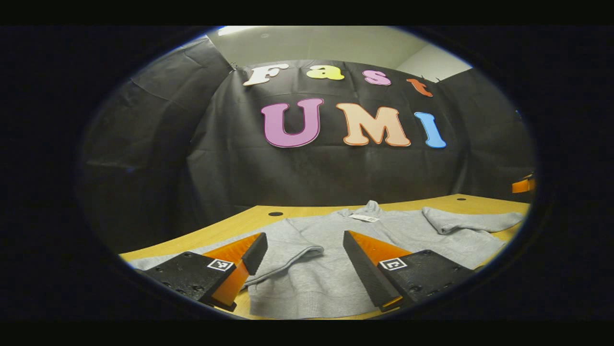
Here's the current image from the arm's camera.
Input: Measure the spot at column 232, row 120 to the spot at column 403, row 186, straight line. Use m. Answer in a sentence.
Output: Going straight from the spot at column 232, row 120 to the spot at column 403, row 186 covers 0.899 metres.
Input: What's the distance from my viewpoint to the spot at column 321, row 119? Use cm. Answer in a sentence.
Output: The spot at column 321, row 119 has a depth from the camera of 64.9 centimetres.
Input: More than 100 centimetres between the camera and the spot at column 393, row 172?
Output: no
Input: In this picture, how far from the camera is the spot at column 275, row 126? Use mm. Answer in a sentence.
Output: Relative to the camera, the spot at column 275, row 126 sits at a depth of 661 millimetres.
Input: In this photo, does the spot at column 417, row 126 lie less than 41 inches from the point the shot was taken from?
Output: yes
